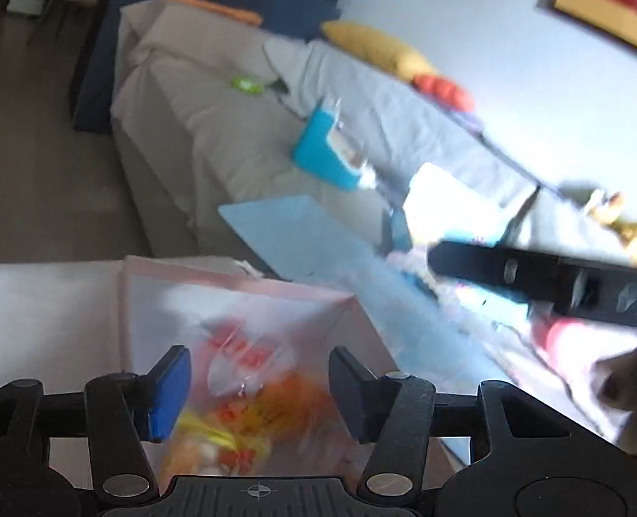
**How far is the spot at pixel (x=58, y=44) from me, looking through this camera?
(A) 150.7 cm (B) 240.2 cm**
(B)

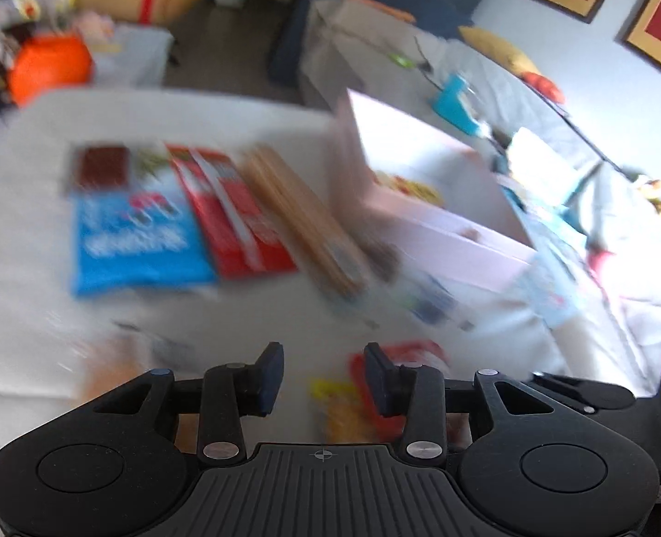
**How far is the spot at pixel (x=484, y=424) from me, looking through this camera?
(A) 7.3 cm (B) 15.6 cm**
(A)

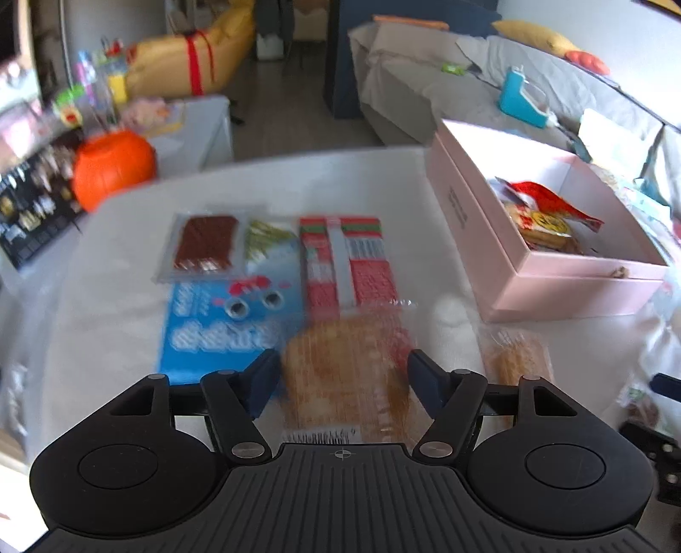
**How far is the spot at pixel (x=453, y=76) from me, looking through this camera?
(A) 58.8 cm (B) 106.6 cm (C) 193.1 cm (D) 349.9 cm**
(B)

